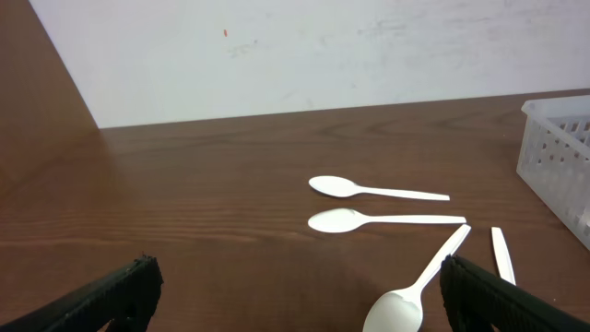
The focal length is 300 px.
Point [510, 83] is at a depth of 53.8 cm.
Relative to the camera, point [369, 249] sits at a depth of 30.4 cm.
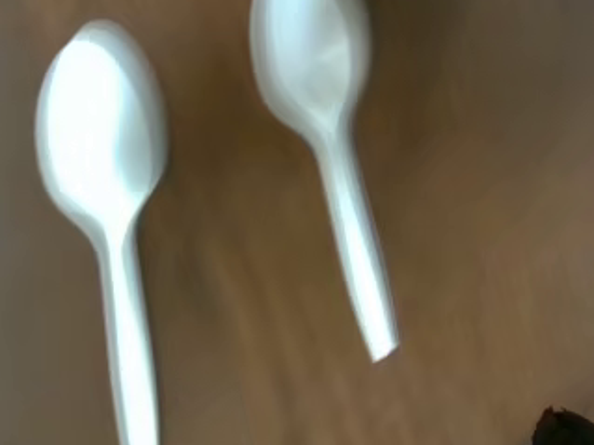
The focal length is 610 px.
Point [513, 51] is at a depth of 26.2 cm.
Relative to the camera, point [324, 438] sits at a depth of 26.8 cm.
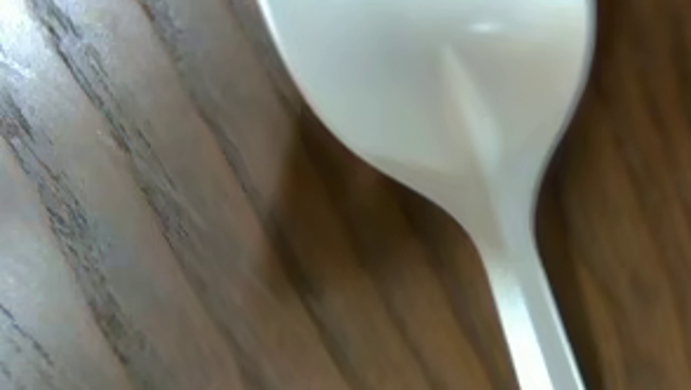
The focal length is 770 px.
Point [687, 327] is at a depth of 12.0 cm.
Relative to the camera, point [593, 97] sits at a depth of 10.6 cm.
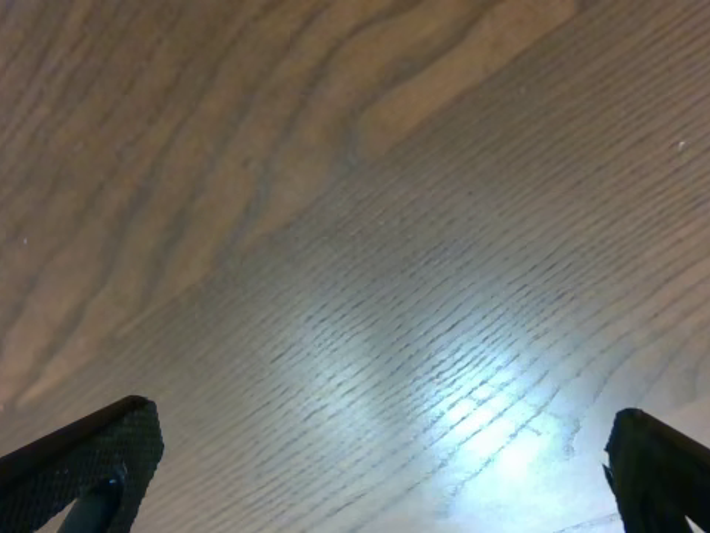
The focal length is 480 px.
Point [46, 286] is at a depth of 23.5 cm.
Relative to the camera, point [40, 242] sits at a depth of 22.8 cm.
